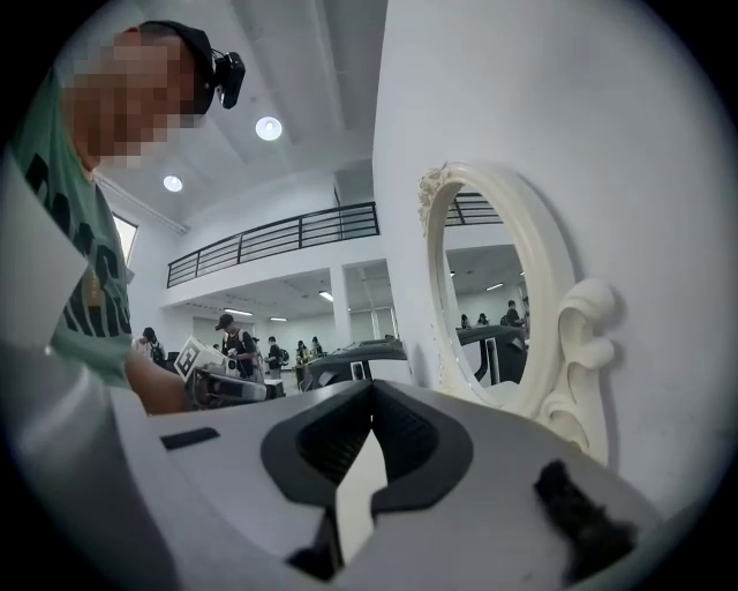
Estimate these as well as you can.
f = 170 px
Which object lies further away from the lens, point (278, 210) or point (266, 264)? point (278, 210)
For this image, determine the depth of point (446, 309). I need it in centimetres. 62
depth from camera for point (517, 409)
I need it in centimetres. 22
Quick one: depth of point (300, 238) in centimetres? 323
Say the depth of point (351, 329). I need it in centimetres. 282
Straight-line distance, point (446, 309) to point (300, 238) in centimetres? 339
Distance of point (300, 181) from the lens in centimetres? 370
